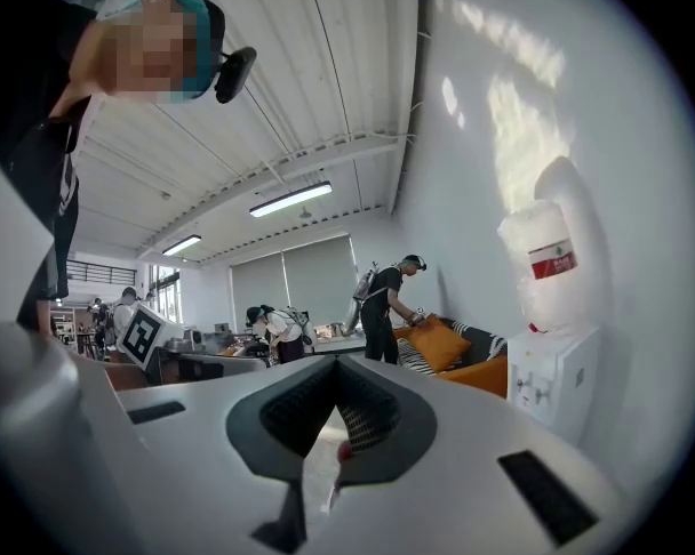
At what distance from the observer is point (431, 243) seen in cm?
204.8

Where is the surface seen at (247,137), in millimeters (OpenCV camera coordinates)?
(-1013, -1428, 1300)

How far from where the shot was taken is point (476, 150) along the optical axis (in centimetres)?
79.2

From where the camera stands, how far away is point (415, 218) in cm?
240.9

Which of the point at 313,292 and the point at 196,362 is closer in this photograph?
the point at 196,362

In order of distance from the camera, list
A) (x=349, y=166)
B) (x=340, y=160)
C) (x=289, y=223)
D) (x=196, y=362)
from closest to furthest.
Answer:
1. (x=196, y=362)
2. (x=340, y=160)
3. (x=349, y=166)
4. (x=289, y=223)

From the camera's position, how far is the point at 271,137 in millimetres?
1405

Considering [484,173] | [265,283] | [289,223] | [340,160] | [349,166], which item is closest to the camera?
[484,173]

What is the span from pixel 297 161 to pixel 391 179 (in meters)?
1.433

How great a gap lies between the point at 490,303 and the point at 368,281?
1.172 m

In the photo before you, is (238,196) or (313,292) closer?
(238,196)

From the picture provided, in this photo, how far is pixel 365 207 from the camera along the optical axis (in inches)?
134.23

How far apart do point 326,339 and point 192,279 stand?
4.391m

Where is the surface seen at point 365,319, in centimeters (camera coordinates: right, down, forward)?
(19.2, 45.1, 183.0)

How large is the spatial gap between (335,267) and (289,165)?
227.6 cm

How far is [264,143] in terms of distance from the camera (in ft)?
4.748

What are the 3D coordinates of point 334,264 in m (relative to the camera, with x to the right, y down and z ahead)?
(-0.285, -0.286, 3.712)

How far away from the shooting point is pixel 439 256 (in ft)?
6.213

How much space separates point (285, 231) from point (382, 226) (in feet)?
7.104

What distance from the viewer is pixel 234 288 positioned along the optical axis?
3.987 meters

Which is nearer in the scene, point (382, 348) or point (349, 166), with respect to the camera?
point (382, 348)

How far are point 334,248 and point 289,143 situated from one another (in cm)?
237.1

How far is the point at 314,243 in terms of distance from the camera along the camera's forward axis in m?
3.806
